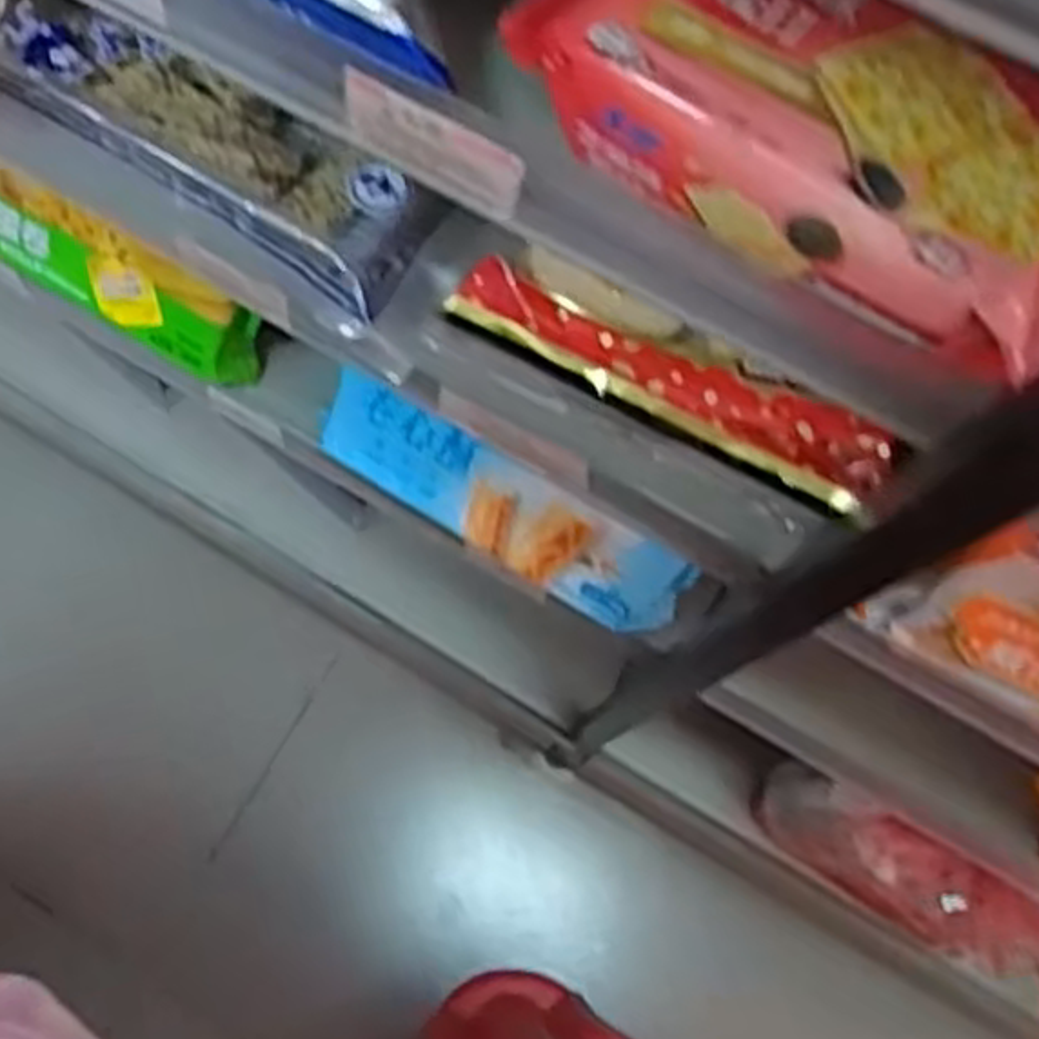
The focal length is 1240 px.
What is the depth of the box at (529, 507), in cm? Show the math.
Endpoints: (327, 409), (677, 612)
True size ≈ 21.6 cm
Apparent size = sqrt((677 - 327)^2 + (612 - 409)^2) = 405 px
Distance from the camera = focal length * true size / apparent size = 1240 * 21.6 / 405 = 66.1 cm
